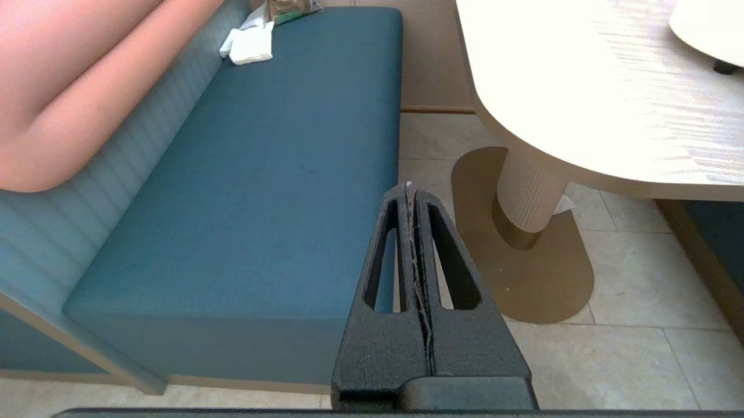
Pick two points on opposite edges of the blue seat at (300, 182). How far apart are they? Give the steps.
True span ≈ 113.8 cm
Endpoints: (176, 374), (401, 28)
Apparent span = √((401 − 176)² + (374 − 28)²) = 413 px
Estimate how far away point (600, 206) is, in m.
1.218
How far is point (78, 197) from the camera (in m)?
0.639
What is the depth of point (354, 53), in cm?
108.7
